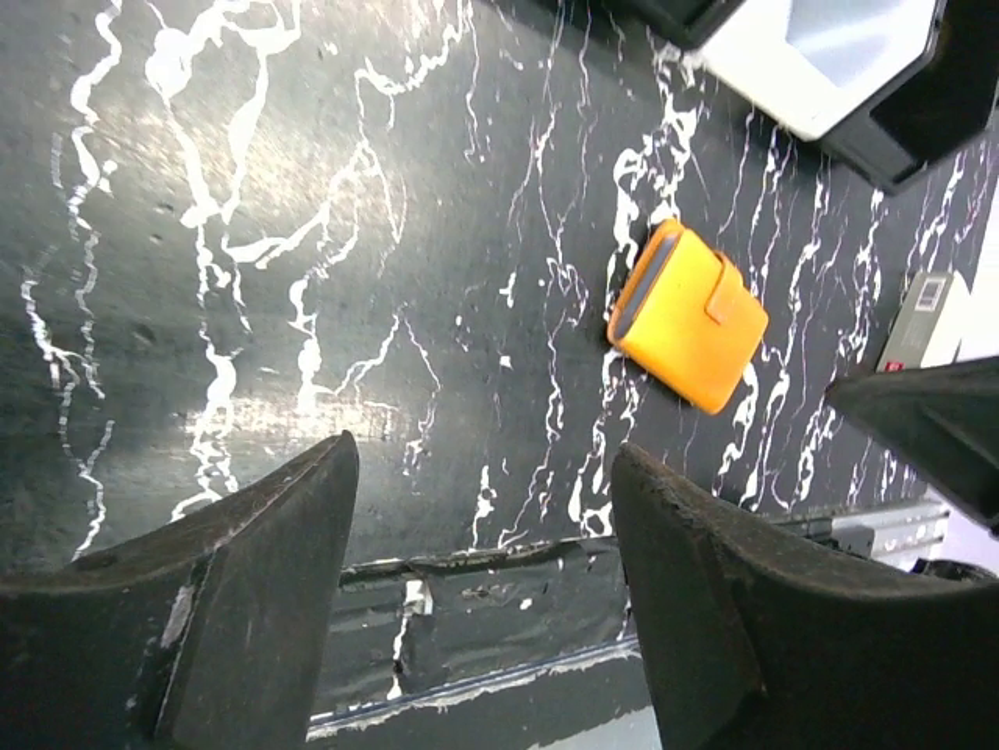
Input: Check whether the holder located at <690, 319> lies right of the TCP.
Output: yes
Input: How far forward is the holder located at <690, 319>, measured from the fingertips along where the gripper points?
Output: 16.3 centimeters
